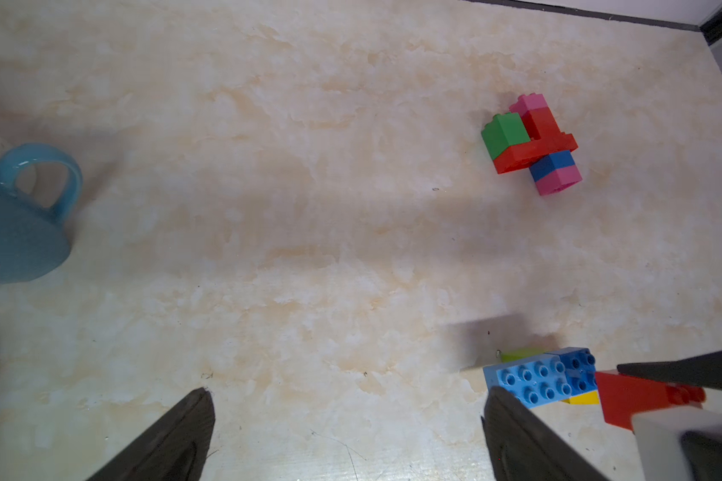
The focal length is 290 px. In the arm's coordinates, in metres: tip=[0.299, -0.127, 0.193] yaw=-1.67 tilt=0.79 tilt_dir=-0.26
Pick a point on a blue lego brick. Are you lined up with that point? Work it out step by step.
Blue lego brick: pixel (558, 160)
Going straight down, the gripper lands at: (313, 364)
Error right in the image ≈ 0.279 m
Error up in the image ≈ 0.209 m
Image right, in the arm's axes = (cos(yaw), sin(yaw)) = (cos(-1.67), sin(-1.67)) = (-0.099, -0.995)
Image up, in the arm's axes = (-sin(yaw), cos(yaw)) = (0.995, -0.099)
Move = error right × image right + error up × image up = 0.279 × (-0.099, -0.995) + 0.209 × (0.995, -0.099) = (0.180, -0.298) m
New position = tip + move = (0.299, -0.127) + (0.180, -0.298) = (0.479, -0.425) m
Length of the move = √(0.180² + (-0.298)²) = 0.348 m
Lined up (within 0.02 m)? 0.348 ≥ 0.02, so no
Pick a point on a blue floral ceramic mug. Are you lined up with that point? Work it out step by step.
Blue floral ceramic mug: pixel (10, 238)
Going straight down, the gripper lands at: (313, 364)
Error right in the image ≈ -0.210 m
Error up in the image ≈ 0.082 m
Image right, in the arm's axes = (cos(yaw), sin(yaw)) = (cos(-1.67), sin(-1.67)) = (-0.099, -0.995)
Image up, in the arm's axes = (-sin(yaw), cos(yaw)) = (0.995, -0.099)
Move = error right × image right + error up × image up = -0.210 × (-0.099, -0.995) + 0.082 × (0.995, -0.099) = (0.102, 0.201) m
New position = tip + move = (0.299, -0.127) + (0.102, 0.201) = (0.401, 0.074) m
Length of the move = √(0.102² + 0.201²) = 0.225 m
Lined up (within 0.02 m)? 0.225 ≥ 0.02, so no
